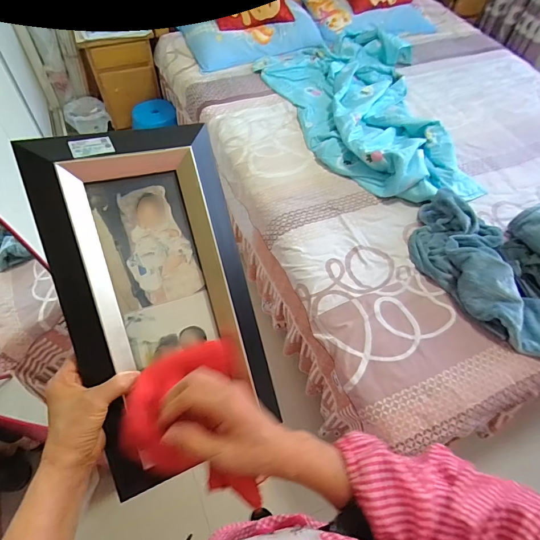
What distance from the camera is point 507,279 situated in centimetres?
103.7

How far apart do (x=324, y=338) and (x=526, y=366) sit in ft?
1.800

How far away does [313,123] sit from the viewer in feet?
5.030

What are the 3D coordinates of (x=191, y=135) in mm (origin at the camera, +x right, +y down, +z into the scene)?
(-92, -157, 428)

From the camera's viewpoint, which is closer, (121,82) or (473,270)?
(473,270)

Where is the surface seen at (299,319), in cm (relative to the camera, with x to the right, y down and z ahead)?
(9.8, 16.1, 119.2)

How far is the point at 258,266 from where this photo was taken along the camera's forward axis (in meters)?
1.455

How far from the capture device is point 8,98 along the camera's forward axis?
1.291 meters

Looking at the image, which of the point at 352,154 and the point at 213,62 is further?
the point at 213,62

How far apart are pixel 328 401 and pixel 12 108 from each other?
4.913 ft

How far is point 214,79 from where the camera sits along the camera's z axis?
5.850ft

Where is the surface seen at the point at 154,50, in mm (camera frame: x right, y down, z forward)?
(-632, -1201, 2001)

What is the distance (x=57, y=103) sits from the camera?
7.219 ft

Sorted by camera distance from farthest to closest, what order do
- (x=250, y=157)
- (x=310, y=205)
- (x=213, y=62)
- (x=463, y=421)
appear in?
1. (x=213, y=62)
2. (x=250, y=157)
3. (x=310, y=205)
4. (x=463, y=421)

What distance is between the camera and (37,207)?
0.370 m

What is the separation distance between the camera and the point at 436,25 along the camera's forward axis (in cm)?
212.0

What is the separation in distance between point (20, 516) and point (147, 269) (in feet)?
0.800

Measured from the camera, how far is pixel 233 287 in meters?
0.438

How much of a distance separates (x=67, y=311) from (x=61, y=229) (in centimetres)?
8.5

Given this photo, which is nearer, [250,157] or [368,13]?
[250,157]

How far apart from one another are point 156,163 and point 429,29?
2.349m

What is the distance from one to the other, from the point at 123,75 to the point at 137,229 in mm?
2002

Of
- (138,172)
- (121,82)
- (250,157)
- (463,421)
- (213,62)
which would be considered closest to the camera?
(138,172)
